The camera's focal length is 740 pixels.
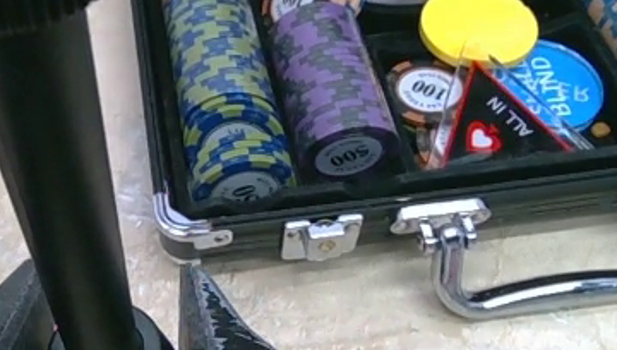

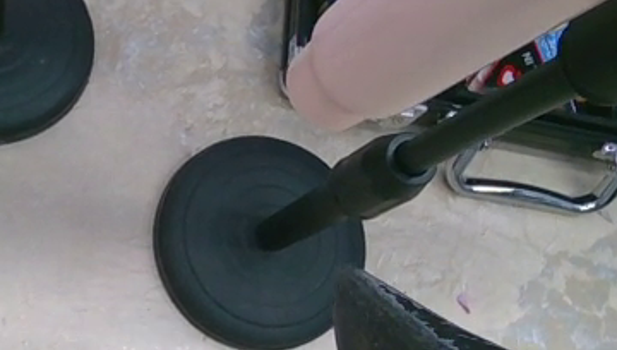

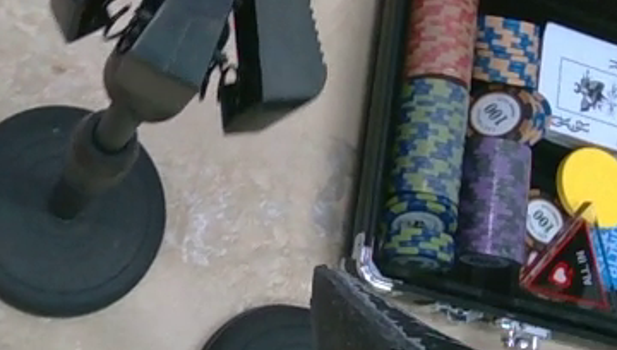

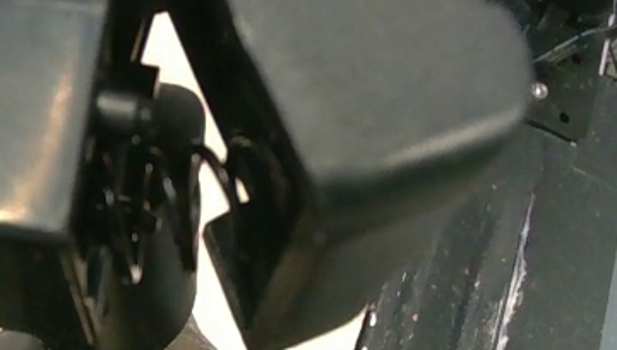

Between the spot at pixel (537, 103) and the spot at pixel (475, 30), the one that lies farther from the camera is the spot at pixel (537, 103).
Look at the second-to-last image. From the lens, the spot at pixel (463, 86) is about 43.7 cm away.
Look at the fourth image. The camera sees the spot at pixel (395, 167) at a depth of 4.6 cm.
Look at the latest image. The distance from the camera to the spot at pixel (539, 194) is 40.9 cm.
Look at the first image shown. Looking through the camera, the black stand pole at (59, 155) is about 7.6 cm away.
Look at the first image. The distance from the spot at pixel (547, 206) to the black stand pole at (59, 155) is 25.6 cm.
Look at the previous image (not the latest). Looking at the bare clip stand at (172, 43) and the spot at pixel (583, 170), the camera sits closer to the bare clip stand at (172, 43).
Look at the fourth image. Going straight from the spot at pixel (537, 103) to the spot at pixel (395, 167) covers 40.0 cm.
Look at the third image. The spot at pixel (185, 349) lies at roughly 38.4 cm from the camera.
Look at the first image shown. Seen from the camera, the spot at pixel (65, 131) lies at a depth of 7.4 cm.
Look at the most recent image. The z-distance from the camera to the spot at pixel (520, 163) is 41.1 cm.
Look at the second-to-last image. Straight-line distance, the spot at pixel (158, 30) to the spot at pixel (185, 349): 28.8 cm.
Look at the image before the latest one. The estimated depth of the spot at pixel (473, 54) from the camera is 46.6 cm.
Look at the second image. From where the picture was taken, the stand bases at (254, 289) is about 35.9 cm away.
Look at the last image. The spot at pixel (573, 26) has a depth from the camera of 44.7 cm.
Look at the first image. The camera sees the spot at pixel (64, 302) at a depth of 9.6 cm.
